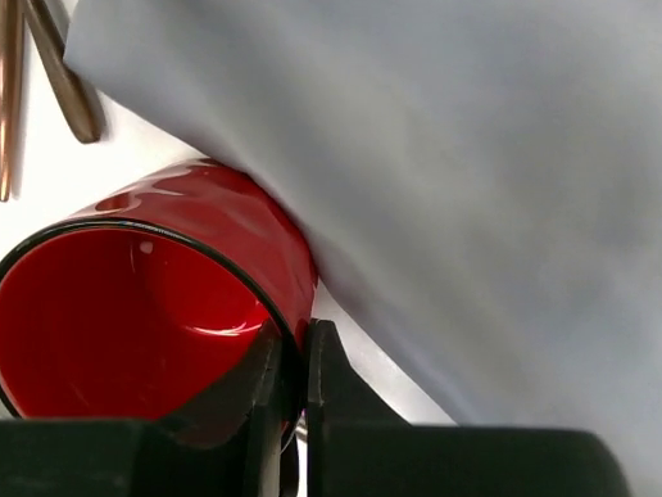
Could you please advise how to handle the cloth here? Pinch a fold and lift gently.
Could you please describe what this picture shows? A dark gripper is at the rim of a shiny red mug with a black edge, next to a greyish-blue cloth on a white surface, with the ends of some metallic utensils in the corner.
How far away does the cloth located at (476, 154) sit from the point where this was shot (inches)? around 6.9 inches
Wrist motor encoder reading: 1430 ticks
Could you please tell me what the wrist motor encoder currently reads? The wrist motor encoder reads 1430 ticks.
